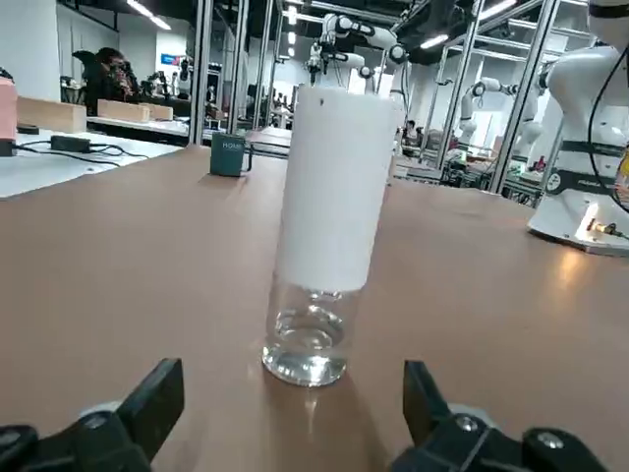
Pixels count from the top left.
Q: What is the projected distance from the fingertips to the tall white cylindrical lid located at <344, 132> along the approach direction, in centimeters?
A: 5.2
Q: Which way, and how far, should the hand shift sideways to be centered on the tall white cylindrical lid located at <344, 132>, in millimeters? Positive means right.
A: +22
